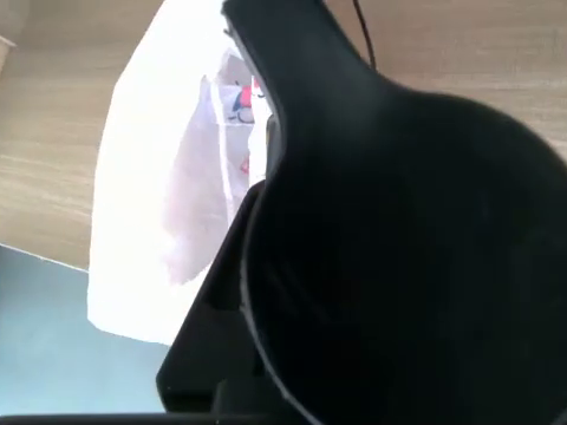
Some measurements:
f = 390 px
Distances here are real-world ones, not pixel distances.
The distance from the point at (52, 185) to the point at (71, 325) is 114 cm.
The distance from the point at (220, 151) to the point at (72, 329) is 138 cm.
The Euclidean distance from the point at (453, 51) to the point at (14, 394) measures 189 cm.
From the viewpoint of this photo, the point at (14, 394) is 152 cm away.
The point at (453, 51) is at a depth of 36 cm.
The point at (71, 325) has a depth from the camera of 150 cm.
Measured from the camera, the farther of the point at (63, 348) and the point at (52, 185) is the point at (63, 348).
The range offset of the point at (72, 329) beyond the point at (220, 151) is 104 cm.
